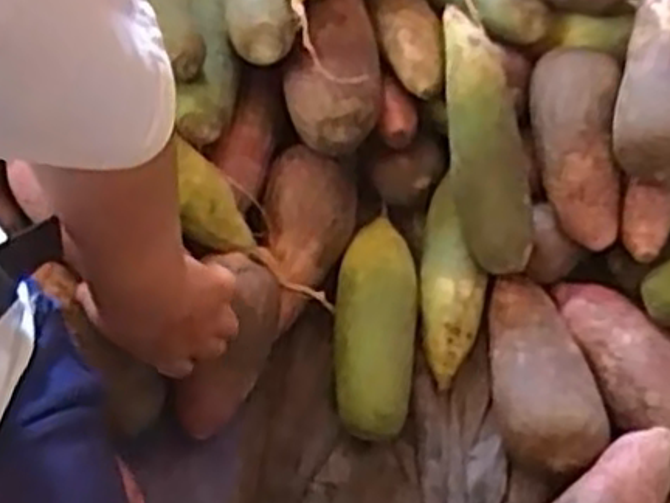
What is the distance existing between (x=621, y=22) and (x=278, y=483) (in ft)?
1.541

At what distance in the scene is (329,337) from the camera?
0.837m

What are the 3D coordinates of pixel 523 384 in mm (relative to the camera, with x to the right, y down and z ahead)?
(143, 101, 780)

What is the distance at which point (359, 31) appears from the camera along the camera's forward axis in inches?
32.29

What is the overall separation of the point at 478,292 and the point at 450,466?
0.142m

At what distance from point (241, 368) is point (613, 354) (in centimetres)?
29.2

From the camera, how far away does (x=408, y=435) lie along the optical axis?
806 mm

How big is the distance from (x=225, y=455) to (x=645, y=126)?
15.83 inches

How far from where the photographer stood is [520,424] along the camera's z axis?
770 mm

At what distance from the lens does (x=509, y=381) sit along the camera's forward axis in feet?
2.584

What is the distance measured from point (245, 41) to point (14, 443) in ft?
1.407

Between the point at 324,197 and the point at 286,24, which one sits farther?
the point at 324,197

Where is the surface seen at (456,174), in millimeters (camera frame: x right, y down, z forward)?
(96, -61, 814)

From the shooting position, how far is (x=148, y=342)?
638 millimetres

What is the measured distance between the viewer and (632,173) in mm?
786

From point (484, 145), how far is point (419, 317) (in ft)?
0.486

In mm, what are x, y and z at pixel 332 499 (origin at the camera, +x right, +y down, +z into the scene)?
(-2, 191, 778)

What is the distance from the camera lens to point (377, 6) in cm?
86.1

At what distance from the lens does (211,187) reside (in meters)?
0.766
